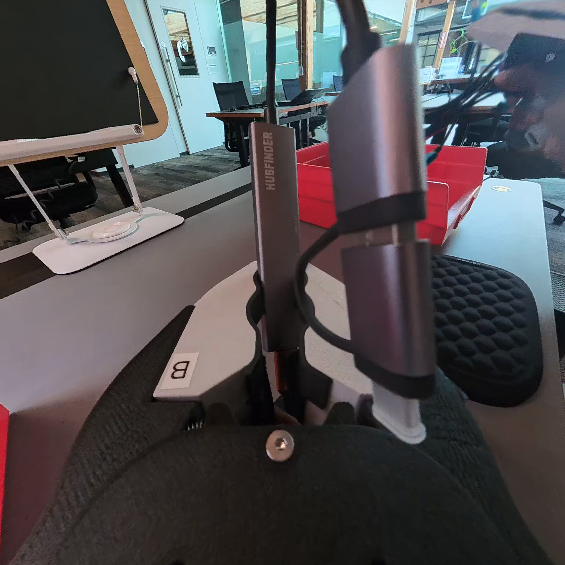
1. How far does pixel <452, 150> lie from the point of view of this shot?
About 400 mm.
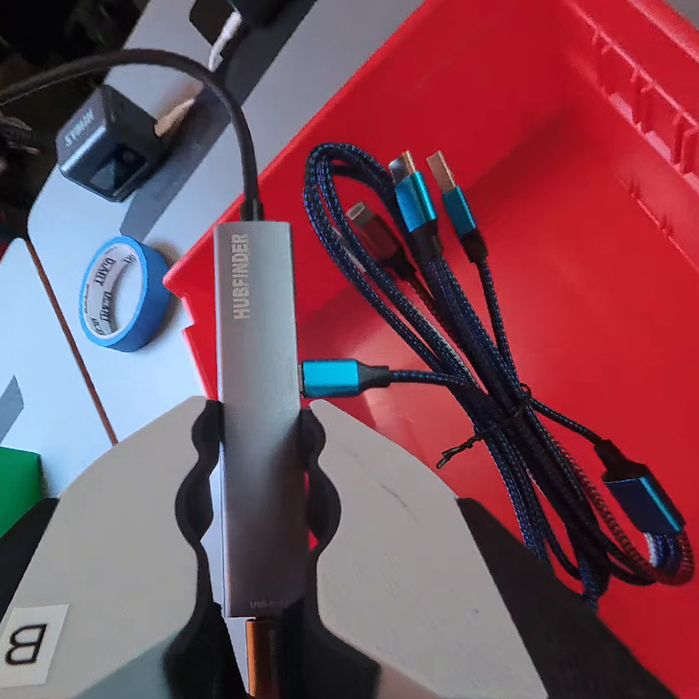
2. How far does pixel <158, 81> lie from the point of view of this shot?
About 506 mm.
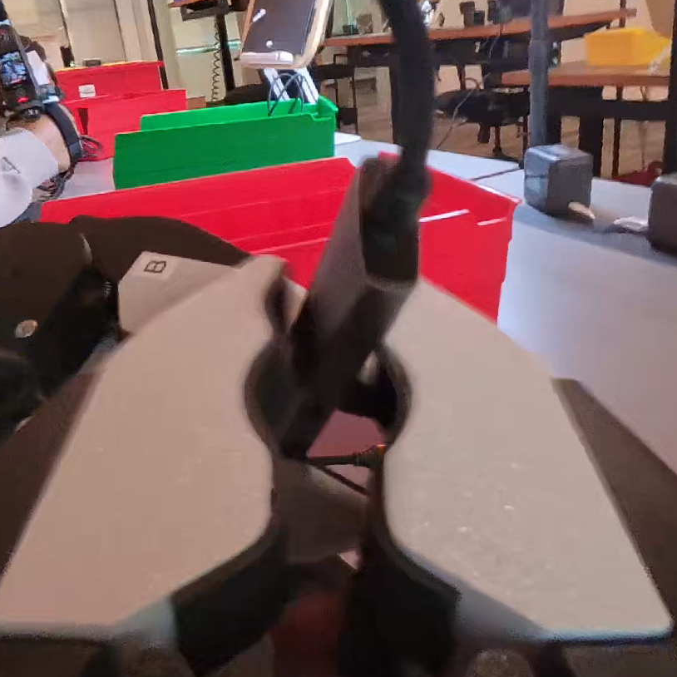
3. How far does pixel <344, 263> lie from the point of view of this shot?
About 98 mm.
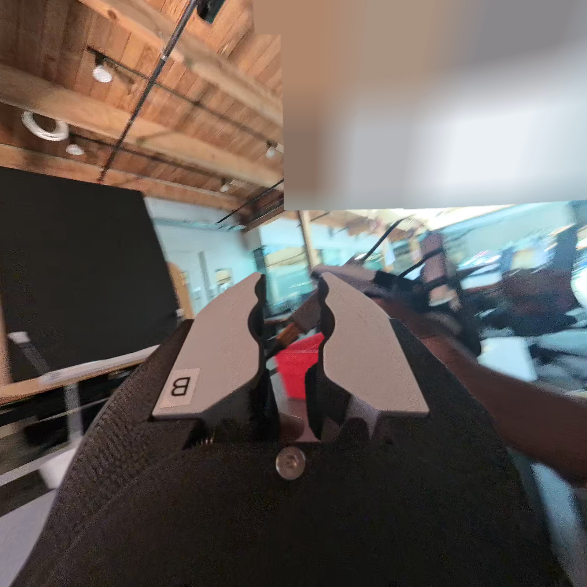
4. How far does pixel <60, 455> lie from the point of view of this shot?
About 464 mm.
